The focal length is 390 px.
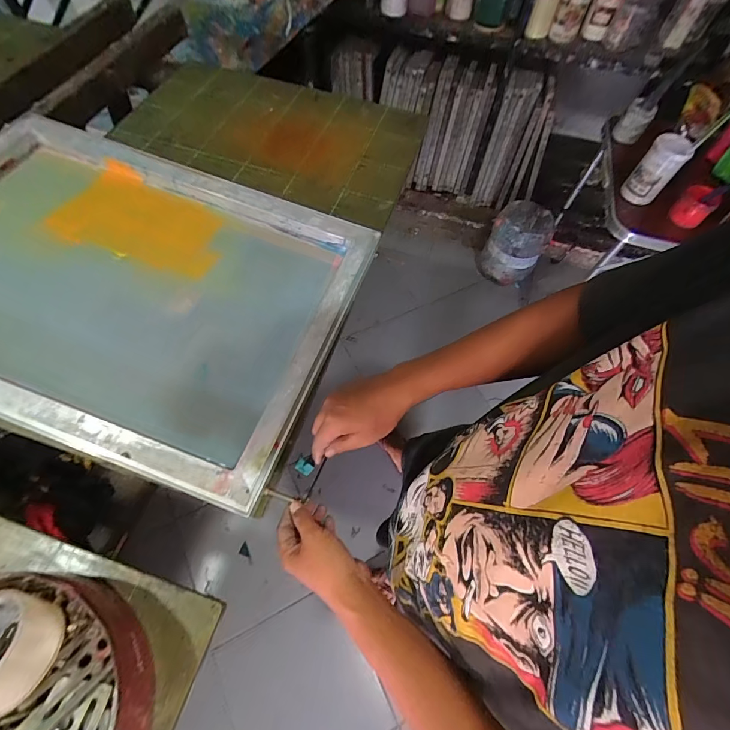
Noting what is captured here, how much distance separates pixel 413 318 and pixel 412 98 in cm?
89.1

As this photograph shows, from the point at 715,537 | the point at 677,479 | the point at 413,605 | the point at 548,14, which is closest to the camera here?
the point at 715,537

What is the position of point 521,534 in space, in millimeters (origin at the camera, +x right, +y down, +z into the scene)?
(108, 117, 269)

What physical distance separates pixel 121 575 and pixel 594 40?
1.79m

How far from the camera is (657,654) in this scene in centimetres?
17.6

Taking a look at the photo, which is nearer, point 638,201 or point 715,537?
point 715,537

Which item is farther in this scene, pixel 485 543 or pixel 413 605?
pixel 413 605

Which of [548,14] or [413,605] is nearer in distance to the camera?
[413,605]

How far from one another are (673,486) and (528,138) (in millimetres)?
1745

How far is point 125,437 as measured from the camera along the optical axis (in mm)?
464

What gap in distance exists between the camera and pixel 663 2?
1.20m

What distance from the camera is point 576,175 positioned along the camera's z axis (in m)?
2.08

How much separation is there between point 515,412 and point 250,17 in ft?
5.42

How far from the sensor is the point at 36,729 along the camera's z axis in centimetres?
32.9

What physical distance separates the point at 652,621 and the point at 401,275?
67.70 inches

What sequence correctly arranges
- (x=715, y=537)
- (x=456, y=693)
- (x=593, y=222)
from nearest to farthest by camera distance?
(x=715, y=537) → (x=456, y=693) → (x=593, y=222)

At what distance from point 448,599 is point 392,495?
41.44 inches

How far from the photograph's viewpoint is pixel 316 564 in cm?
39.3

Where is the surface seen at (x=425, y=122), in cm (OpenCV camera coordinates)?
(12.7, -51.0, 81.9)

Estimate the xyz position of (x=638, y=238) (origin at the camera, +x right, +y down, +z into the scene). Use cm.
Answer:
(75.4, -34.9, 107.3)

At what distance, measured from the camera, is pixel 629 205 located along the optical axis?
1.09 metres

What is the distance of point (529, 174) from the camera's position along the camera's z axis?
1800 mm

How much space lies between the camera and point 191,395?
550 mm
